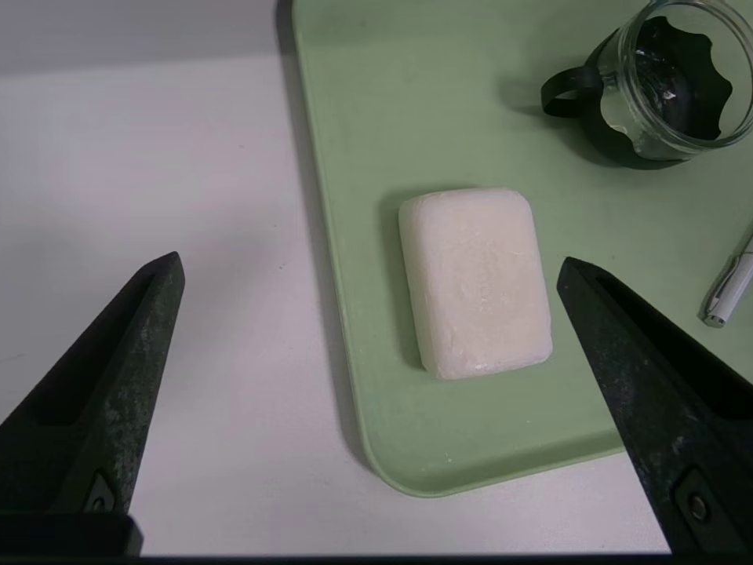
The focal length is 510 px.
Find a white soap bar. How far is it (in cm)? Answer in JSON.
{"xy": [468, 234], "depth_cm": 23.1}
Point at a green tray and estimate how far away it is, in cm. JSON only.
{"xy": [427, 71], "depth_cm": 26.5}
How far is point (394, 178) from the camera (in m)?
0.256
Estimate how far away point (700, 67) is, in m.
0.249
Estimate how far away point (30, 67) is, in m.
0.234
